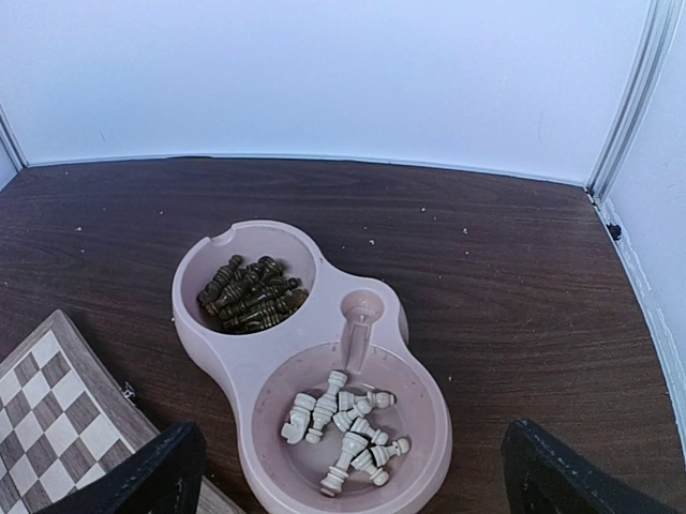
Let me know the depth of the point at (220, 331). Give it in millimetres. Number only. 309
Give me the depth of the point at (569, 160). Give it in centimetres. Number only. 49
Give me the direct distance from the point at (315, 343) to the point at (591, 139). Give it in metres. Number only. 0.51
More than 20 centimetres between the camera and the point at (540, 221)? Yep
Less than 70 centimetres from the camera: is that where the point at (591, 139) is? Yep
